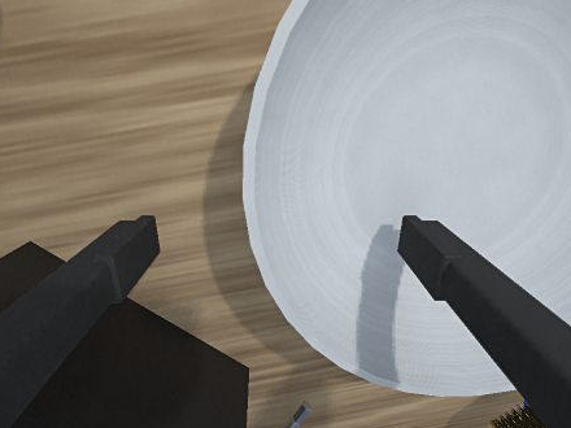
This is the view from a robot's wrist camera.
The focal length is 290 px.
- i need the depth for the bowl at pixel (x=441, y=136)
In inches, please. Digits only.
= 4.3
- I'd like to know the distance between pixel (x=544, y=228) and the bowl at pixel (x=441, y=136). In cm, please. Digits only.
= 6.1
